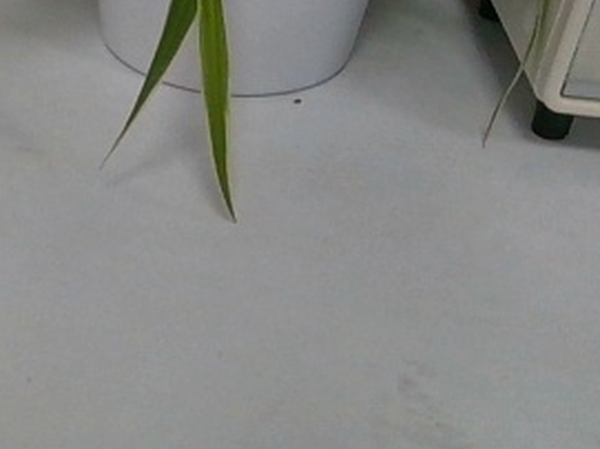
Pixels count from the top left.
Would pixel (x=136, y=14) be more than 90 centimetres from the camera in this shot? (Y/N)
N

In this photo, does pixel (x=377, y=421) lie less than 49 centimetres from the point the shot was taken from? (Y/N)
Y

Which of pixel (x=240, y=403) and pixel (x=249, y=171) is at the greater distance from the camera?
pixel (x=249, y=171)

